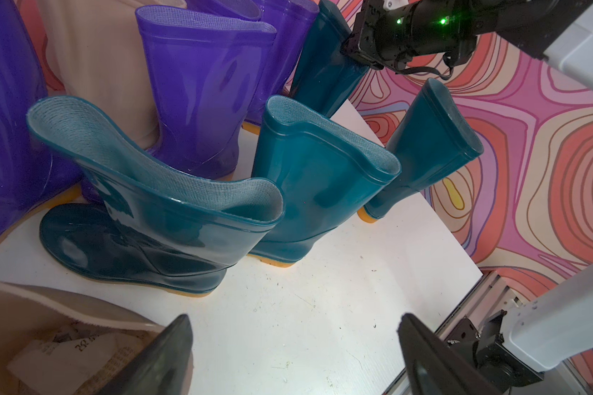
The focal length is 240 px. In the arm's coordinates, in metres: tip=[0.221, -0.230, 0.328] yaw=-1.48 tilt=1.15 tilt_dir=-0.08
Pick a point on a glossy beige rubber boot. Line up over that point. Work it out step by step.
Glossy beige rubber boot: at (87, 11)
Where the gripper would land: (209, 370)
Error right in the picture ≈ -0.221 m
Error up in the picture ≈ 0.298 m
Picture right, in the arm's axes = (cos(yaw), sin(yaw)) = (cos(-1.48), sin(-1.48)) = (0.091, -0.996)
Picture up, in the arm's axes = (-sin(yaw), cos(yaw)) = (0.996, 0.091)
Move = error right × picture right + error up × picture up = -0.221 × (0.091, -0.996) + 0.298 × (0.996, 0.091) = (0.277, 0.247) m
Goal = tip + move = (0.221, -0.230) + (0.277, 0.247) = (0.498, 0.017) m
Distance to move = √(0.277² + 0.247²) = 0.371 m
Lined up already (within 0.02 m)? 0.371 ≥ 0.02, so no
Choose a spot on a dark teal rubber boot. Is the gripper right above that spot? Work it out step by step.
Dark teal rubber boot: at (328, 168)
Where the gripper would land: (209, 370)
Error right in the picture ≈ 0.069 m
Error up in the picture ≈ 0.167 m
Picture right, in the arm's axes = (cos(yaw), sin(yaw)) = (cos(-1.48), sin(-1.48)) = (0.091, -0.996)
Picture up, in the arm's axes = (-sin(yaw), cos(yaw)) = (0.996, 0.091)
Move = error right × picture right + error up × picture up = 0.069 × (0.091, -0.996) + 0.167 × (0.996, 0.091) = (0.173, -0.054) m
Goal = tip + move = (0.221, -0.230) + (0.173, -0.054) = (0.394, -0.284) m
Distance to move = √(0.173² + (-0.054)²) = 0.181 m
Lined up (within 0.02 m)? 0.181 ≥ 0.02, so no
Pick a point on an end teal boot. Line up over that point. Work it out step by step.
End teal boot: at (435, 143)
Where the gripper would land: (209, 370)
Error right in the picture ≈ 0.273 m
Error up in the picture ≈ 0.280 m
Picture right, in the arm's axes = (cos(yaw), sin(yaw)) = (cos(-1.48), sin(-1.48)) = (0.091, -0.996)
Picture up, in the arm's axes = (-sin(yaw), cos(yaw)) = (0.996, 0.091)
Move = error right × picture right + error up × picture up = 0.273 × (0.091, -0.996) + 0.280 × (0.996, 0.091) = (0.304, -0.246) m
Goal = tip + move = (0.221, -0.230) + (0.304, -0.246) = (0.525, -0.476) m
Distance to move = √(0.304² + (-0.246)²) = 0.391 m
Lined up already (within 0.02 m)? 0.391 ≥ 0.02, so no
